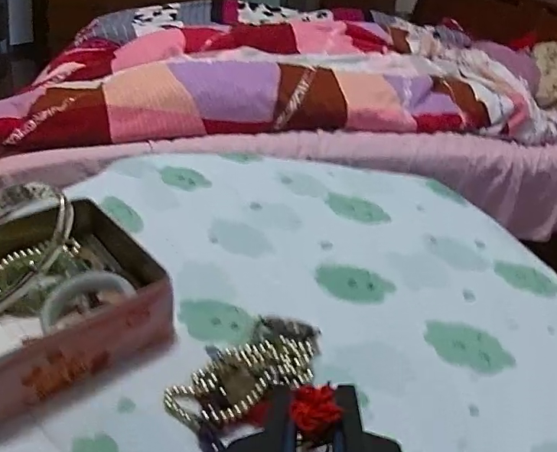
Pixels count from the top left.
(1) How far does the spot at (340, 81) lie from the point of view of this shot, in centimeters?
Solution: ~115.4 cm
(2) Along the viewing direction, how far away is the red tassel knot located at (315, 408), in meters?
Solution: ~0.106 m
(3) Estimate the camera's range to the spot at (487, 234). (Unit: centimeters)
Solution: ~45.0 cm
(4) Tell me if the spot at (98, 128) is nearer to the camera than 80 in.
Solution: Yes
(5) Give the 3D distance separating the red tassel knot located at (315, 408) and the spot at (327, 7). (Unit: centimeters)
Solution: ~360.5 cm
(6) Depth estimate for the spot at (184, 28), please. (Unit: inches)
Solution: ~50.4 in
